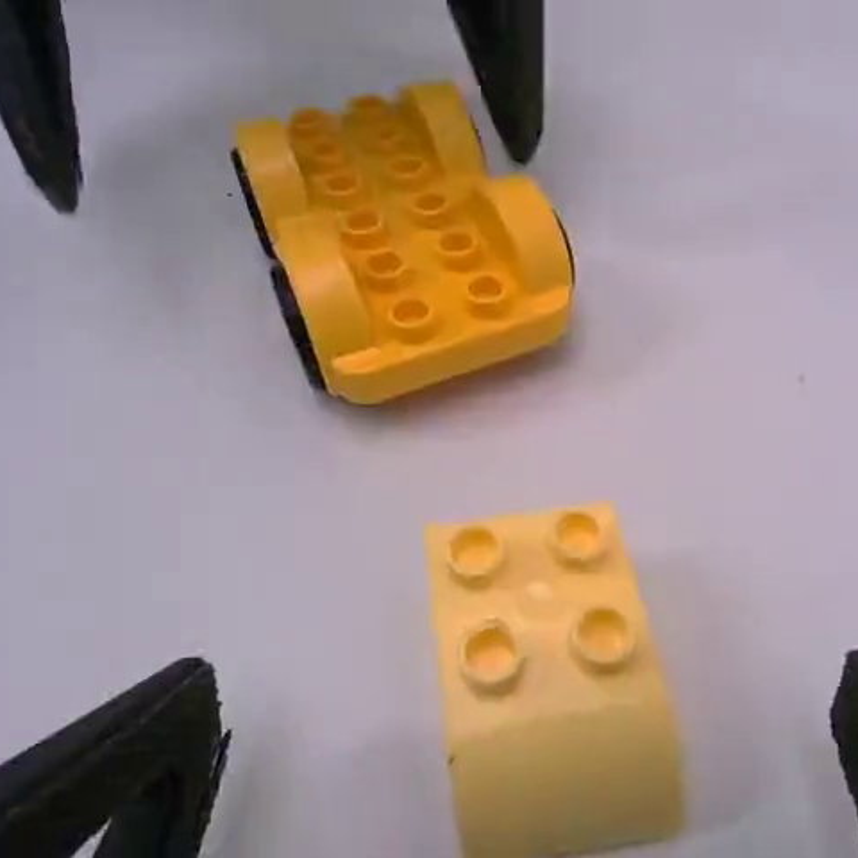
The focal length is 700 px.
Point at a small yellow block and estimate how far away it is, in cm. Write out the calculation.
Pixel: (562, 737)
Opposite edges: (443, 697), (659, 669)
Apparent size = sqrt((659 - 443)^2 + (697 - 669)^2) = 218 px
Physical size ≈ 3.1 cm
Distance = focal length * physical size / apparent size = 700 * 3.1 / 218 = 10.0 cm
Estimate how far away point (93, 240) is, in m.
0.190
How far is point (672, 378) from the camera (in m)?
0.160
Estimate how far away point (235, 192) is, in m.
0.203
